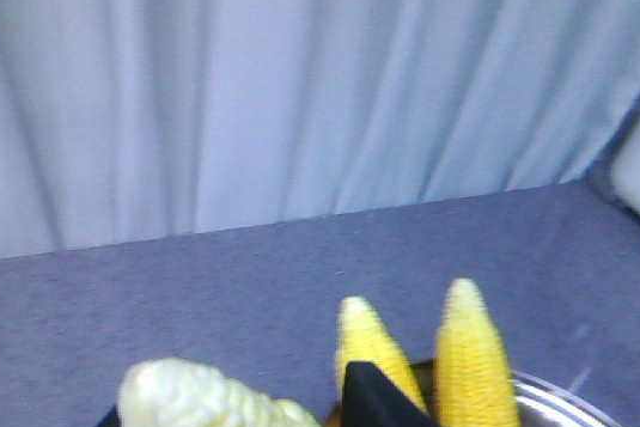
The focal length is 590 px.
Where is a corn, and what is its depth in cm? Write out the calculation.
Position in the image: (474, 385)
Endpoints: (436, 388), (509, 379)
Span in the image = sqrt((509 - 436)**2 + (388 - 379)**2) = 74 px
Actual span ~ 4.4 cm
Distance = focal length * actual span / span in the image = 590 * 4.4 / 74 = 35.1 cm
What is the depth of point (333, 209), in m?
0.74
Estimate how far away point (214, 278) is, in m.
0.63
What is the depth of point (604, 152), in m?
0.82
